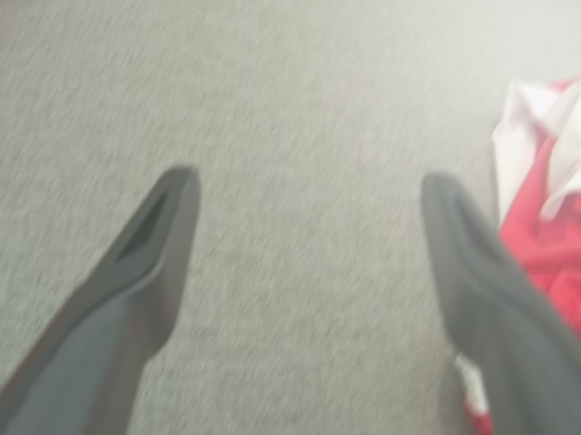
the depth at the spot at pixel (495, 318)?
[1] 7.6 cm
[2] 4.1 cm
[1] 7.6 cm
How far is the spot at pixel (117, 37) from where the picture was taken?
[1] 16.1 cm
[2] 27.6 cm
[2] 27.6 cm
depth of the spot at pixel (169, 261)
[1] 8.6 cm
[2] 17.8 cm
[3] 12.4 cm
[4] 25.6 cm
[1] 8.6 cm
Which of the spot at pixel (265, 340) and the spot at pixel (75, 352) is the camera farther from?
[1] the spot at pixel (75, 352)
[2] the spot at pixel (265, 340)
[2] the spot at pixel (265, 340)
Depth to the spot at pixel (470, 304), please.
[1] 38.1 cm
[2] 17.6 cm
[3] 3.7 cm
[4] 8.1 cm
[4] 8.1 cm
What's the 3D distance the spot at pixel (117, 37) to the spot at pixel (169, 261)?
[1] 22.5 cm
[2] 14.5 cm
[1] 22.5 cm
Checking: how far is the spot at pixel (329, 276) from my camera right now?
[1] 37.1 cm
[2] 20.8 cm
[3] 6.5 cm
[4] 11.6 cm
[2] 20.8 cm
